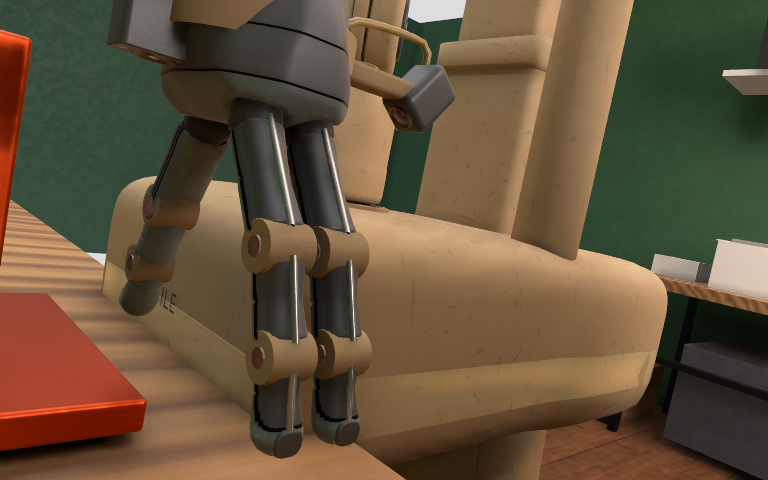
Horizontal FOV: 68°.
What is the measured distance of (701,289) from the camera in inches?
97.23

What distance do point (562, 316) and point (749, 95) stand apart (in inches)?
132.80

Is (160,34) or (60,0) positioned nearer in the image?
(160,34)

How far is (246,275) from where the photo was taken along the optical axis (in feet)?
0.959

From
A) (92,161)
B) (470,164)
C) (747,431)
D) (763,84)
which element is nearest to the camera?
(470,164)

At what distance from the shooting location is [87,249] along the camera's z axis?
450.2 cm

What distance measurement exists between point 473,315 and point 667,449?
274.2 centimetres

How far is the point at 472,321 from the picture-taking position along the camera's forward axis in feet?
1.100

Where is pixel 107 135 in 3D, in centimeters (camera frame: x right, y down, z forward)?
(-215.4, -81.4, 444.4)

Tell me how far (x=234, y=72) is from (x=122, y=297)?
0.128 meters

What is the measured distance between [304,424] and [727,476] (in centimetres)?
277.3

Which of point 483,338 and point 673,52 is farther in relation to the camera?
point 673,52

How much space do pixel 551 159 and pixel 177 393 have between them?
29.5 cm

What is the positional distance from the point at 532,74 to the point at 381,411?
14.44 inches

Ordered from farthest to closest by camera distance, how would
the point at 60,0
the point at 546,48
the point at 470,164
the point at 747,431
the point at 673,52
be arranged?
the point at 60,0 > the point at 673,52 > the point at 747,431 > the point at 470,164 > the point at 546,48

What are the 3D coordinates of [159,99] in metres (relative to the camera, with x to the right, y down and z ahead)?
(-1.831, -1.146, 4.654)

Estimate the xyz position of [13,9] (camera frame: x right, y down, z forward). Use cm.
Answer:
(-253.4, -157.6, 390.1)

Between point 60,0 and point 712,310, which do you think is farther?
point 60,0

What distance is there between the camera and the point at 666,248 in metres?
3.337

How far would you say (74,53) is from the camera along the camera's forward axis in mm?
4192

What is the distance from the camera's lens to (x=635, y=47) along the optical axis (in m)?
3.577

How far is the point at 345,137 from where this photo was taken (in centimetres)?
41.2

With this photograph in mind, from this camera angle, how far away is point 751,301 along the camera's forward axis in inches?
91.76
